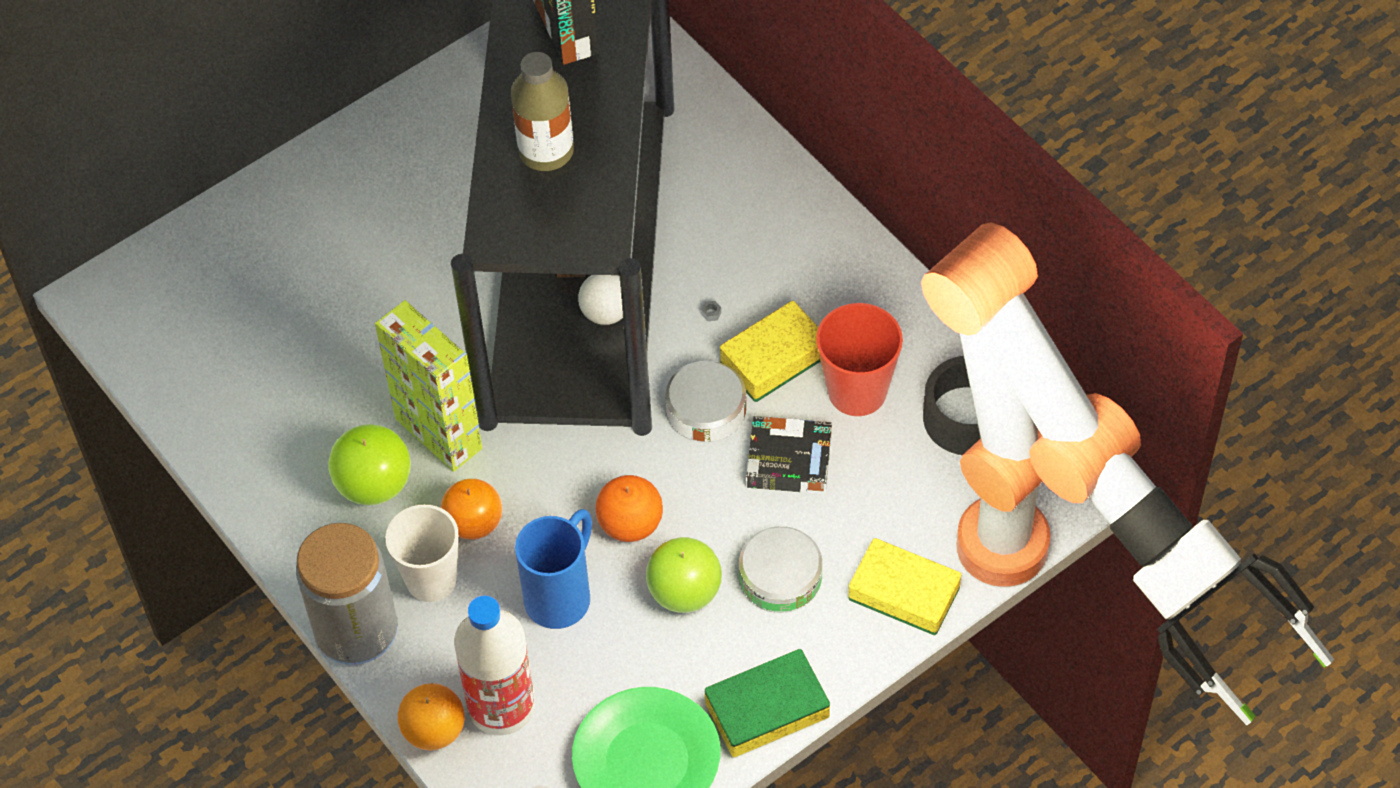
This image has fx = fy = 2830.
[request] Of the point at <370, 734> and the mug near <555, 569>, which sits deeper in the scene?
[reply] The point at <370, 734>.
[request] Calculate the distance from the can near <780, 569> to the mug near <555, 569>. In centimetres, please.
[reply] 23 cm.
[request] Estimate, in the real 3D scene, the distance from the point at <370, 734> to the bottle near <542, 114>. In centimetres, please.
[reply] 125 cm.
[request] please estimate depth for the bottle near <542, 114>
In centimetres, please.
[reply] 274 cm.
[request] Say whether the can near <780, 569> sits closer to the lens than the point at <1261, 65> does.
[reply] Yes.
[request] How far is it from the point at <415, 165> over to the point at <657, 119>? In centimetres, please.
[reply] 28 cm.
